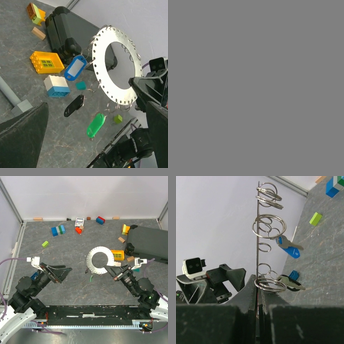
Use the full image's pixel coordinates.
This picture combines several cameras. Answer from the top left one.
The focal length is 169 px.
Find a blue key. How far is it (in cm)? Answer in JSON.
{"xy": [75, 67], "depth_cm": 27.5}
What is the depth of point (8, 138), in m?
0.08
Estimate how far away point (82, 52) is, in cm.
62.1
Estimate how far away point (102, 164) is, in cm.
52.0
